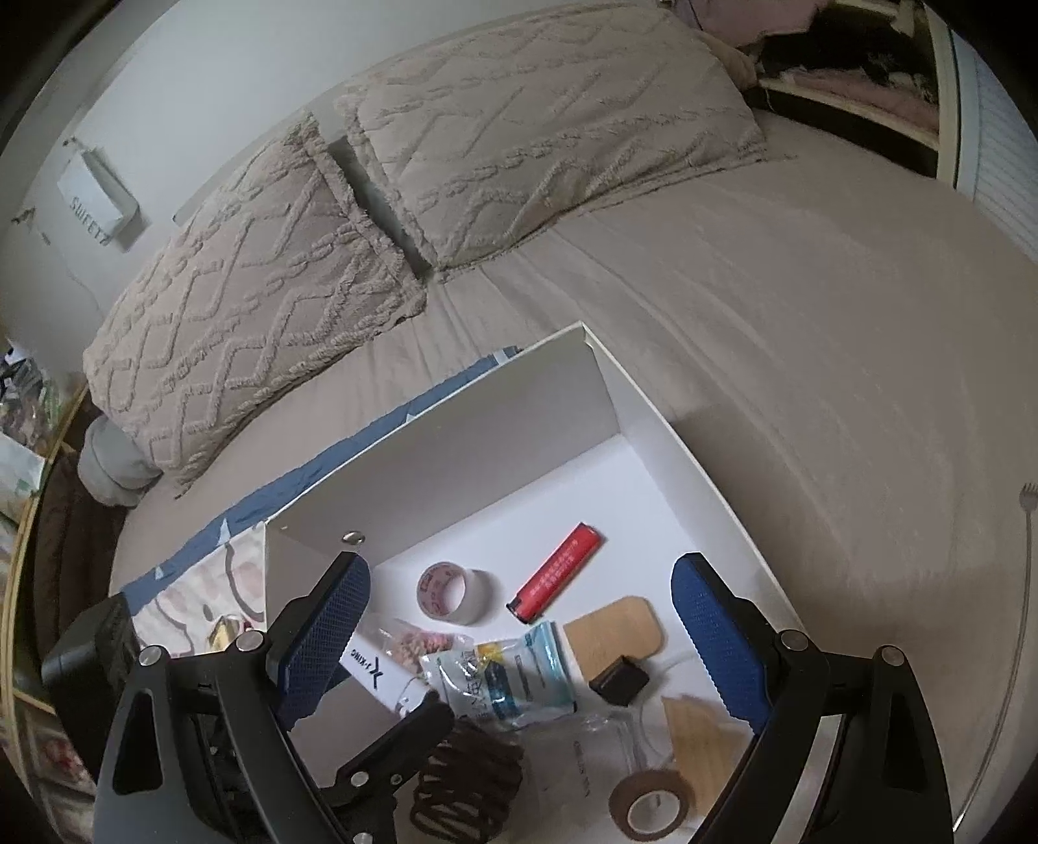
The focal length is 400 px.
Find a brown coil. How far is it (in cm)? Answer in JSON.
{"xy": [468, 780], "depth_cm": 16.7}
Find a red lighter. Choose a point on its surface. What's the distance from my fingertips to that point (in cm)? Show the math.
Where the fingertips would meet: at (526, 557), depth: about 12.9 cm
Red lighter: at (558, 572), depth: about 25.3 cm
Ahead = object depth - fingertip depth = 25.3 - 12.9 = 12.4 cm
Right of the fingertips: about 2.3 cm
Down from the fingertips: about 4.5 cm
Distance = sqrt(ahead^2 + right^2 + down^2) = sqrt(12.4^2 + 2.3^2 + 4.5^2) = 13.4 cm
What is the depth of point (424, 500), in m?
0.281
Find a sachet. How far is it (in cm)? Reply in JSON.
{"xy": [513, 676], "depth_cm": 22.4}
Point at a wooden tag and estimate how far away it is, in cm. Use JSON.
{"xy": [614, 633], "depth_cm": 22.0}
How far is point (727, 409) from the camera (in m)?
0.290
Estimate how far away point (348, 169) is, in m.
0.456
